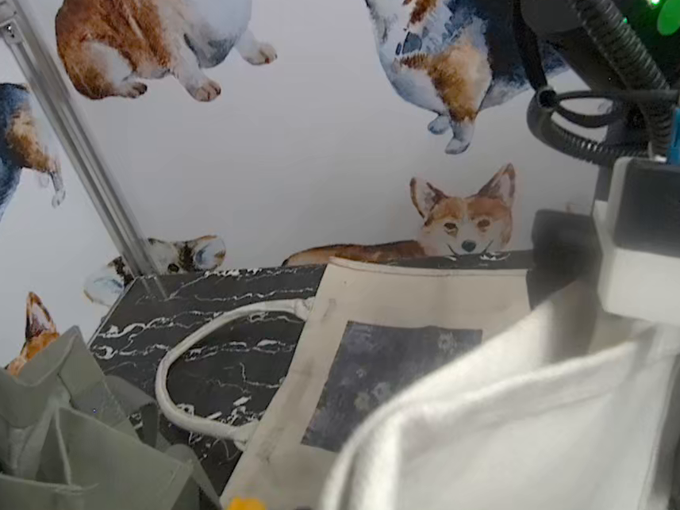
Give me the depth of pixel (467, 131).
0.691 m.
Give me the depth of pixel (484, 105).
0.667 m.
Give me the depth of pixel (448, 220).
0.775 m.
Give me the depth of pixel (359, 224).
0.804 m.
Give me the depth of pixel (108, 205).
0.841 m.
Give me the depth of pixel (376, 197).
0.772 m.
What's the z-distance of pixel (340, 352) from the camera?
0.637 m.
